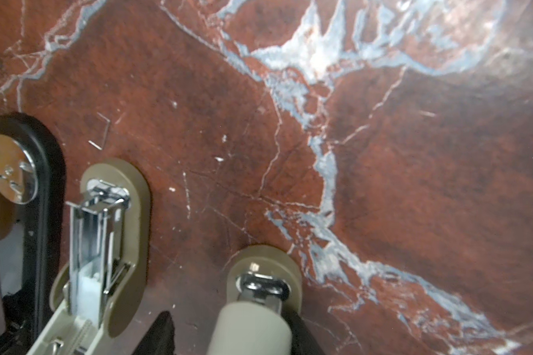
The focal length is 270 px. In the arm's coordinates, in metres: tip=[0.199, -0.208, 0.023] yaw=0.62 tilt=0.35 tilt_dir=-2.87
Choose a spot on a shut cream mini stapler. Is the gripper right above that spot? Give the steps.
Shut cream mini stapler: at (248, 340)
Going straight down, the gripper lands at: (226, 327)
Offset right in the picture ≈ 0.011 m
Offset up in the picture ≈ 0.017 m, ignoring height (the point only appears below the landing spot because of the viewpoint)
Picture right, in the arm's axes = (cos(yaw), sin(yaw)) = (cos(0.62), sin(0.62)) = (0.814, 0.581)
Picture up, in the arm's axes = (-sin(yaw), cos(yaw)) = (-0.581, 0.814)
Move = offset right · picture right + offset up · picture up = 0.011 · (0.814, 0.581) + 0.017 · (-0.581, 0.814) = (-0.001, 0.020) m
New position = tip + move = (0.199, -0.208) + (-0.001, 0.020) = (0.198, -0.188) m
Distance to move = √((-0.001)² + 0.020²) = 0.02002 m
Lined up (within 0.02 m)? 0.02002 ≥ 0.02, so no
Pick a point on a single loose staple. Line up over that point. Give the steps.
Single loose staple: at (105, 134)
Going straight down, the gripper lands at: (226, 327)
Offset right in the picture ≈ -0.056 m
Offset up in the picture ≈ 0.058 m
Picture right, in the arm's axes = (cos(yaw), sin(yaw)) = (cos(0.62), sin(0.62)) = (0.814, 0.581)
Picture up, in the arm's axes = (-sin(yaw), cos(yaw)) = (-0.581, 0.814)
Move = offset right · picture right + offset up · picture up = -0.056 · (0.814, 0.581) + 0.058 · (-0.581, 0.814) = (-0.079, 0.015) m
New position = tip + move = (0.199, -0.208) + (-0.079, 0.015) = (0.120, -0.193) m
Distance to move = √((-0.079)² + 0.015²) = 0.080 m
Lined up to begin with (within 0.02 m)? 0.080 ≥ 0.02, so no
